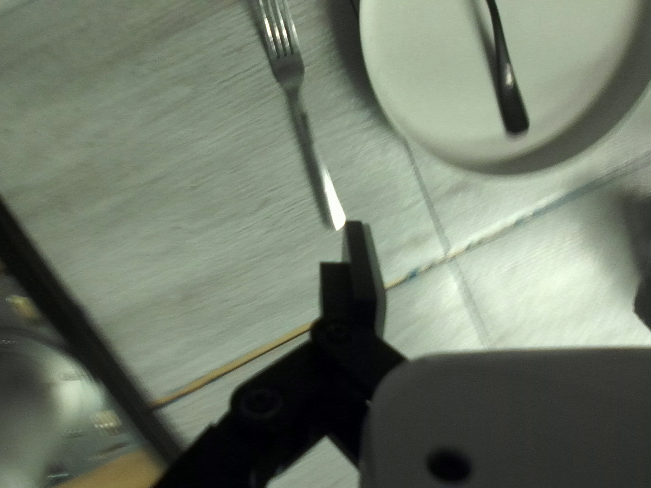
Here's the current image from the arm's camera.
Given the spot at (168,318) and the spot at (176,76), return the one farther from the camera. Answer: spot at (168,318)
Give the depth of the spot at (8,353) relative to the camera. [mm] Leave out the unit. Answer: 357
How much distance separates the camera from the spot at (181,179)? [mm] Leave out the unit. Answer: 368
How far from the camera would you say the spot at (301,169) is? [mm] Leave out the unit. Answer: 384
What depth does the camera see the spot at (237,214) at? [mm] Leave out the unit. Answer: 385
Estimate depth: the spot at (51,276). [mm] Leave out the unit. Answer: 371
